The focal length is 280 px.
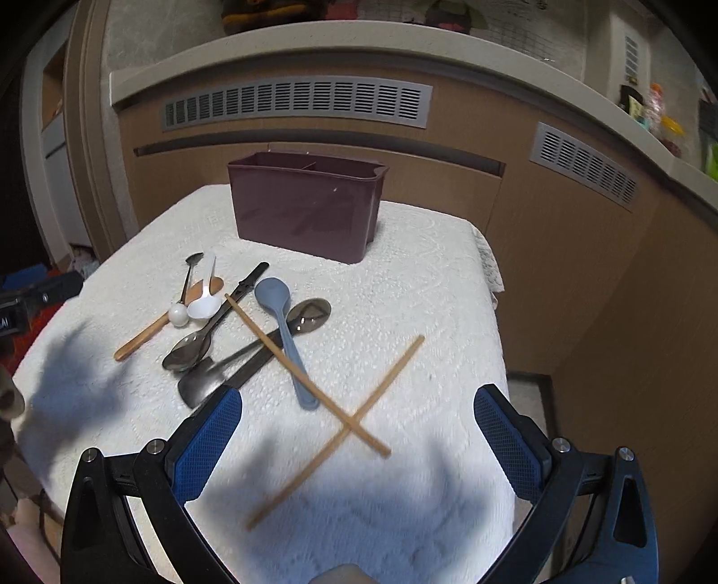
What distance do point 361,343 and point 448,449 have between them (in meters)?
0.114

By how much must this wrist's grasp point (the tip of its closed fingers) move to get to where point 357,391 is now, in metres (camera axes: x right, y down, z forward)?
(-0.001, 0.028, 0.073)

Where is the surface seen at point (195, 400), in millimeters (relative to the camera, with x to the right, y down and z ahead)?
(-123, 73, 176)

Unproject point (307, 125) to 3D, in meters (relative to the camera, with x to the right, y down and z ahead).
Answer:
(-0.090, -0.325, 0.418)

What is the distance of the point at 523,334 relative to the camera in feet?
2.075

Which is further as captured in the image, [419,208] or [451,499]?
[419,208]

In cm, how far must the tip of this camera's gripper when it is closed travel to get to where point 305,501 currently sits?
9.1

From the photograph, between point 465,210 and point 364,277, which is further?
point 465,210

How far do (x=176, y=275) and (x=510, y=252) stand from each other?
579mm

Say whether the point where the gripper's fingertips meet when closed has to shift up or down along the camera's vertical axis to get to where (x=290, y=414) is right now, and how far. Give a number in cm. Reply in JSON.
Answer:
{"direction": "down", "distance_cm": 4.1}

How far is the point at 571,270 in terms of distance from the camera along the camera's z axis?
1.566ft

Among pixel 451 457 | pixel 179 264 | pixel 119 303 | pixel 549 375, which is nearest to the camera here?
pixel 451 457

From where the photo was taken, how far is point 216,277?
28.0 centimetres

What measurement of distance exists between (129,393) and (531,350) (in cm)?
84.5

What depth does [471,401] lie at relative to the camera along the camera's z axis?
200mm

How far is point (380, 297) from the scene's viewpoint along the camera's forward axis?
28.3 cm

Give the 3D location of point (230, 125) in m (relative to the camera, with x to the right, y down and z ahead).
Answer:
(-0.255, -0.362, 0.429)

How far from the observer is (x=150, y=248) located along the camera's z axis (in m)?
0.321

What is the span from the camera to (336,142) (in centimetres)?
44.2

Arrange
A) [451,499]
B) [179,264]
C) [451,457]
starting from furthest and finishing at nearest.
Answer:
1. [179,264]
2. [451,457]
3. [451,499]

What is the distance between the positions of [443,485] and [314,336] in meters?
0.158

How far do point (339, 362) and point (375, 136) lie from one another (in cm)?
39.8

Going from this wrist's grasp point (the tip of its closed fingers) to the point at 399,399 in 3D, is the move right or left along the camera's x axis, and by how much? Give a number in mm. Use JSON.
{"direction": "right", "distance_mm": 31}

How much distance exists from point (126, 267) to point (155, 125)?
0.444 meters

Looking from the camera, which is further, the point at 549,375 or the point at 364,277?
the point at 549,375

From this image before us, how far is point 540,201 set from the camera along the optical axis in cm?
41.2

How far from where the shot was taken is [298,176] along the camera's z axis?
10.42 inches
